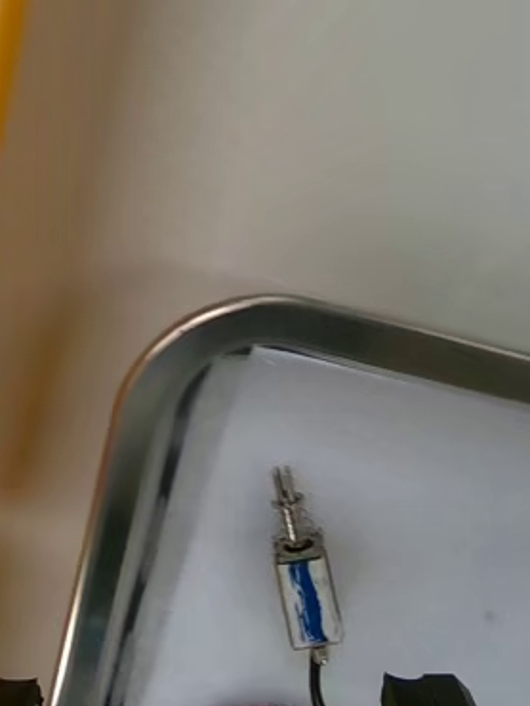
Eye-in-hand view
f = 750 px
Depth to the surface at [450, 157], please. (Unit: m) 0.201
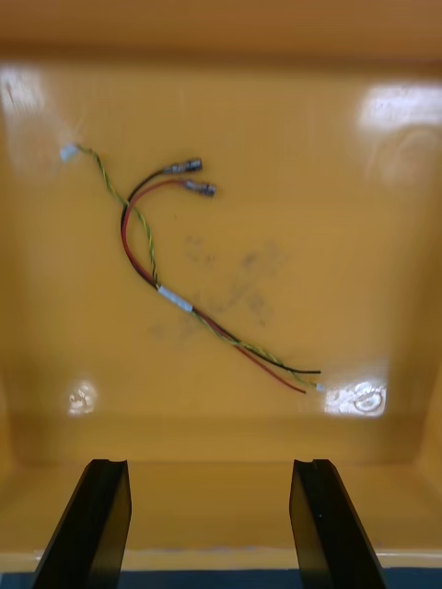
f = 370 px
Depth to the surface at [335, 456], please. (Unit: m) 0.269
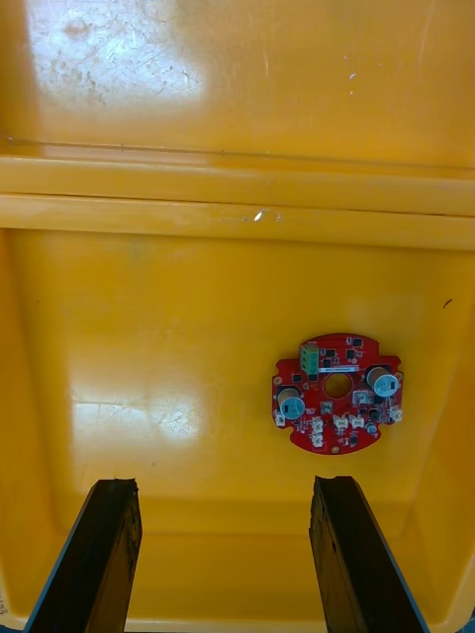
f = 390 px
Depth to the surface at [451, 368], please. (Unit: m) 0.273
